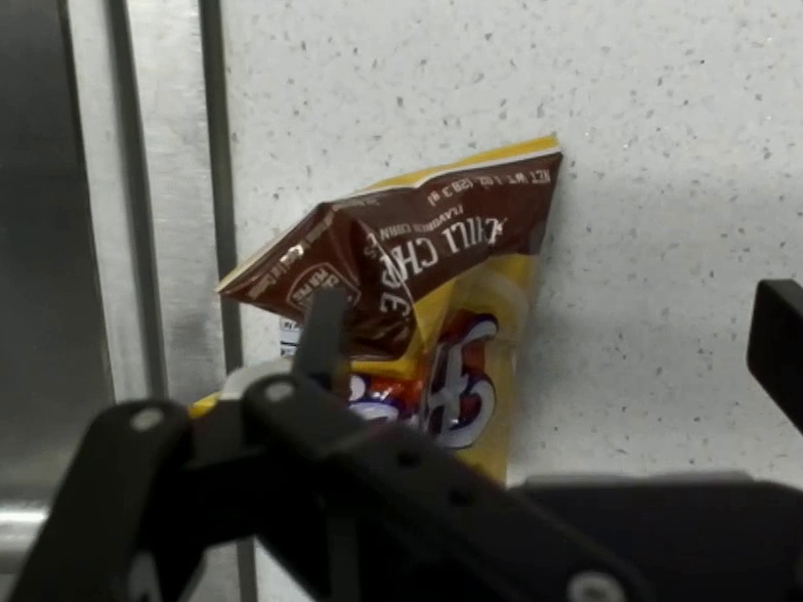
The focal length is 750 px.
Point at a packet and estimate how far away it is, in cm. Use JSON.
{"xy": [427, 243], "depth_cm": 22.0}
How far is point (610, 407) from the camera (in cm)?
28.9
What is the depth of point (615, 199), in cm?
26.3
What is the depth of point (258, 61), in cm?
24.7
